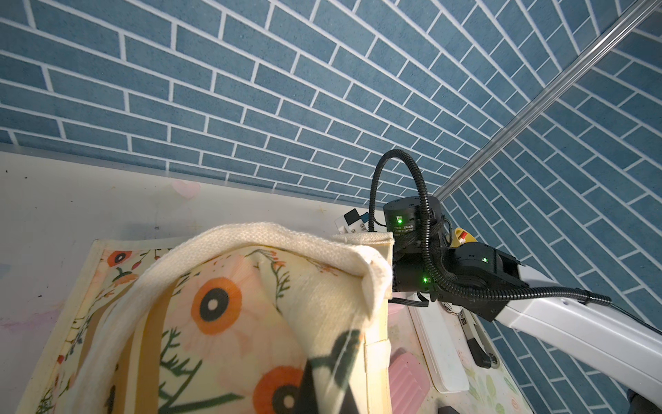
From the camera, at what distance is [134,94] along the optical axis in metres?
0.384

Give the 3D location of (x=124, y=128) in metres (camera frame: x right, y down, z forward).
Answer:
(-0.360, -0.159, 0.418)

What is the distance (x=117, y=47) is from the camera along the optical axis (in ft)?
1.104

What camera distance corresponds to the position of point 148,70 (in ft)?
1.203

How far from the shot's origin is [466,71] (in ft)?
1.742

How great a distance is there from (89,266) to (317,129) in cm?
45.9

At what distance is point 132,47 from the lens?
13.43 inches

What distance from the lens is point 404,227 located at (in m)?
0.274

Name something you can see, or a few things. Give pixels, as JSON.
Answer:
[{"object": "floral cloth", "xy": [221, 322]}]

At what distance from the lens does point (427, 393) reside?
47.1 cm

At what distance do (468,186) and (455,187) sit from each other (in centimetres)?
4.0

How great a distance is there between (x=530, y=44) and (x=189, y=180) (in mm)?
815

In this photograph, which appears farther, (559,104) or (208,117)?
(559,104)

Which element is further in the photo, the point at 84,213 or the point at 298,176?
the point at 298,176

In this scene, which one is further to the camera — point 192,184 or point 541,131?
point 541,131

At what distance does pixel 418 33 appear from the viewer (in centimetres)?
43.9

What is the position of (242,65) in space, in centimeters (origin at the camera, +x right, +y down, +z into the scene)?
(-14.0, -25.2, 39.7)

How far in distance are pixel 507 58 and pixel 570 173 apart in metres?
0.341
